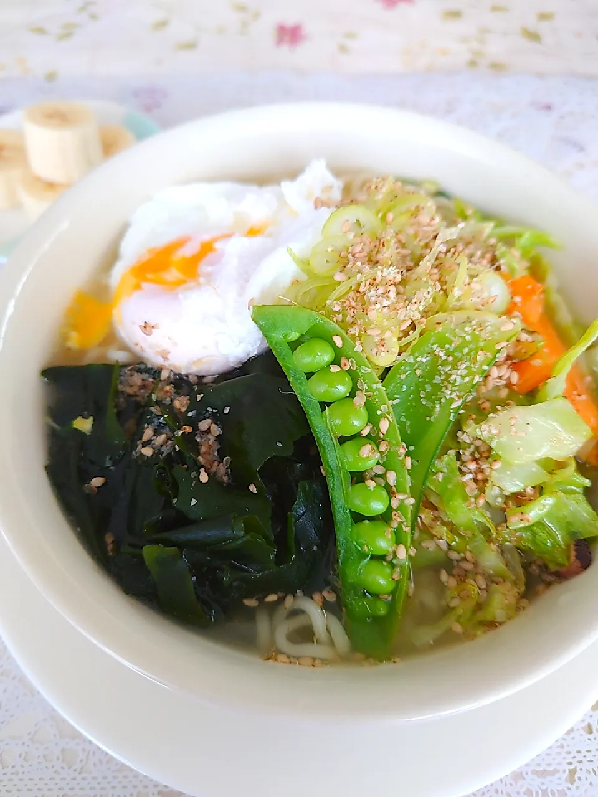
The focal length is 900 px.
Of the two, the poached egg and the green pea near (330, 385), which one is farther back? The poached egg
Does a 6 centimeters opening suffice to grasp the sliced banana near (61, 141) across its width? Yes
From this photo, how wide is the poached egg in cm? 5.0 centimeters
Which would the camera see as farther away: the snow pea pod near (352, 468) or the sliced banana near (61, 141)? The sliced banana
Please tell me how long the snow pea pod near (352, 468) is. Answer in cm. 8.0 centimeters
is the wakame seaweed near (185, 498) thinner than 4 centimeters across No
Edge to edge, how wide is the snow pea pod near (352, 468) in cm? 1.8 centimeters
